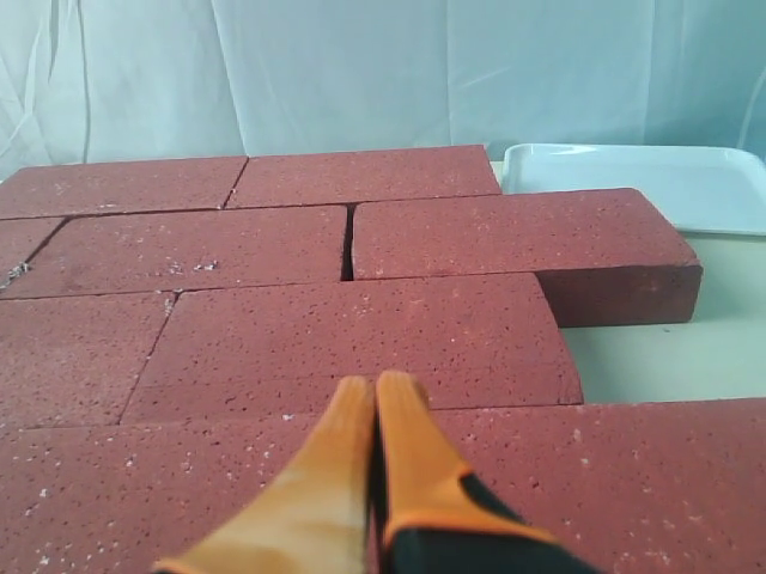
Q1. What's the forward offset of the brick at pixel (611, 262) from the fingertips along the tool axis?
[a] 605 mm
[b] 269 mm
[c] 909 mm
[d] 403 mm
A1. [b]

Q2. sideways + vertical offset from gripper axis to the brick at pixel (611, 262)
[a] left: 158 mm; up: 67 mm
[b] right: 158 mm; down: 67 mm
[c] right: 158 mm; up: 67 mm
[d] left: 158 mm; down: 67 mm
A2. [b]

